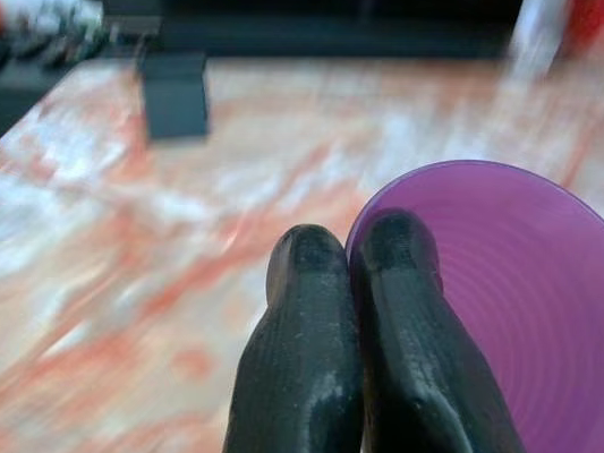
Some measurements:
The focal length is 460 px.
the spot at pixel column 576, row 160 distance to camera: 49.0 cm.
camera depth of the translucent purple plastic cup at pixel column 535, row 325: 12.4 cm.
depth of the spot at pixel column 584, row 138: 53.1 cm.
